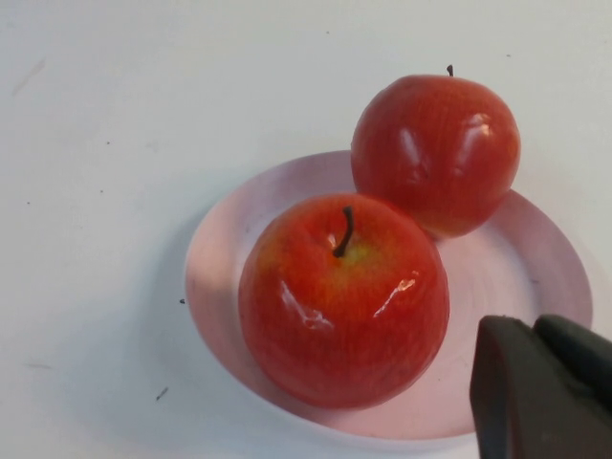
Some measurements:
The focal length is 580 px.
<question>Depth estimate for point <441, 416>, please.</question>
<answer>Approximately 23.1 cm</answer>
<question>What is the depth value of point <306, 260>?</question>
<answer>Approximately 19.4 cm</answer>
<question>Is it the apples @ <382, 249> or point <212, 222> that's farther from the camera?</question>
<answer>Point <212, 222></answer>
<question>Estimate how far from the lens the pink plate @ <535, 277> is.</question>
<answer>Approximately 28.3 cm</answer>
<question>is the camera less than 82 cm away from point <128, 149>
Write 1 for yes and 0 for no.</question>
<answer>1</answer>
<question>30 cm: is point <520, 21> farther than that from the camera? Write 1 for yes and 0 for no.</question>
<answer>1</answer>
